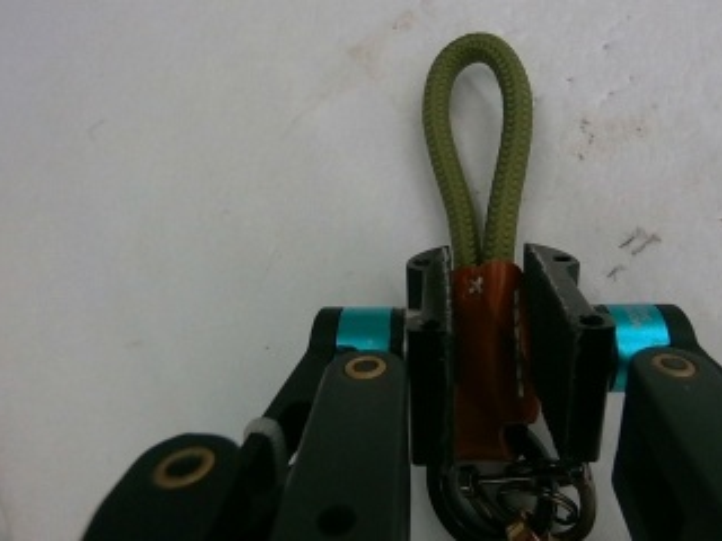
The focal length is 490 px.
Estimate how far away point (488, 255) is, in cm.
9.9
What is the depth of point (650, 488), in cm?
6.2
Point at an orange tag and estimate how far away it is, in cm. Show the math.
Location: (495, 400)
Edges: (492, 262), (498, 458)
Apparent span = √((498 - 492)² + (458 - 262)²) = 196 px
Physical span ≈ 3.6 cm
Distance = focal length × physical span / apparent span = 490 × 3.6 / 196 = 9.0 cm
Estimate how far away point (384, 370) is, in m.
0.07
